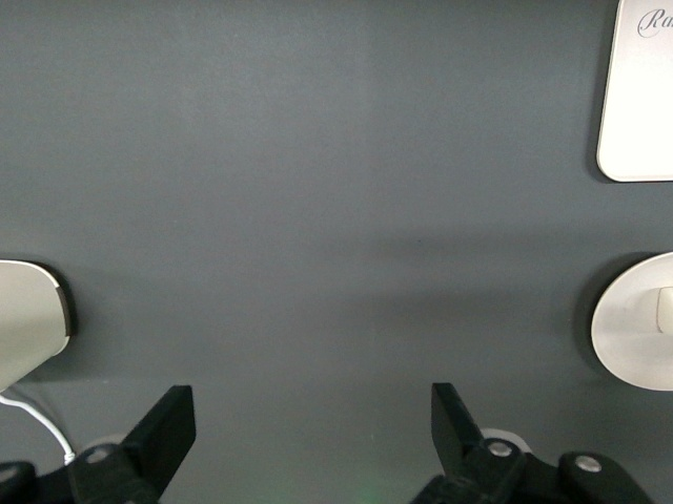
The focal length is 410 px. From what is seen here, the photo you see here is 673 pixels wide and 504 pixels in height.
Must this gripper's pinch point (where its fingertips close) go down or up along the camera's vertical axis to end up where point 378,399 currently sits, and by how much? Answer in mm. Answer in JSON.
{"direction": "down", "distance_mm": 141}

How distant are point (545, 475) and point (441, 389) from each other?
0.045 meters

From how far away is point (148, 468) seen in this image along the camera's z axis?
0.384ft

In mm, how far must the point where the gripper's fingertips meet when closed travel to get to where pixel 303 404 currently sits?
444

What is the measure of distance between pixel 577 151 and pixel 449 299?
0.773 feet

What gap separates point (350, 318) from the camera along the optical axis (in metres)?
0.543

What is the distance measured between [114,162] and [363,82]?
31.5 centimetres

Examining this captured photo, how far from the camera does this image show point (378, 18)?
0.448 metres

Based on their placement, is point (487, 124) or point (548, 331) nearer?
point (487, 124)

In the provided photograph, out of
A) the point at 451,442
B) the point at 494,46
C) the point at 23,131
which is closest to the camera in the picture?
the point at 451,442

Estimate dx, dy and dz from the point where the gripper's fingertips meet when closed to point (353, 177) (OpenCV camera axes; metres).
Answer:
(0.027, -0.157, 0.330)

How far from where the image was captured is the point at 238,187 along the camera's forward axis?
0.500m

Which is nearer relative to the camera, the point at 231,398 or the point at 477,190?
the point at 477,190

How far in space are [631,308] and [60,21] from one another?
2.536ft

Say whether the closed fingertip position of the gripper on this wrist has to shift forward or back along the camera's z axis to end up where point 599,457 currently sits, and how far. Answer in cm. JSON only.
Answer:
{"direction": "back", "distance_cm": 6.5}

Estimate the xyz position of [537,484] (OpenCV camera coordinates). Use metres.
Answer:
(0.049, 0.056, 0.099)

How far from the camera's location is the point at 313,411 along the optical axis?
58.2cm

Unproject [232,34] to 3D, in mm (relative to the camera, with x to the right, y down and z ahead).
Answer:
(-120, -250, 454)

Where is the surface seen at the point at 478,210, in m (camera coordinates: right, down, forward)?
(0.172, -0.057, 0.503)

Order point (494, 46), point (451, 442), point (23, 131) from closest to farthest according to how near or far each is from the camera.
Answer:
point (451, 442) → point (494, 46) → point (23, 131)

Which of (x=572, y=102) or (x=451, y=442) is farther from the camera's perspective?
(x=572, y=102)

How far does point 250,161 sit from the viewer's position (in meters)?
0.491

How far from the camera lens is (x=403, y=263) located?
0.522m

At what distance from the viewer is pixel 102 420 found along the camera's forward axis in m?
0.593

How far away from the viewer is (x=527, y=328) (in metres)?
0.544

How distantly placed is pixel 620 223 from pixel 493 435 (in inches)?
13.36

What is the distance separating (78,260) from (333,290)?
1.102ft
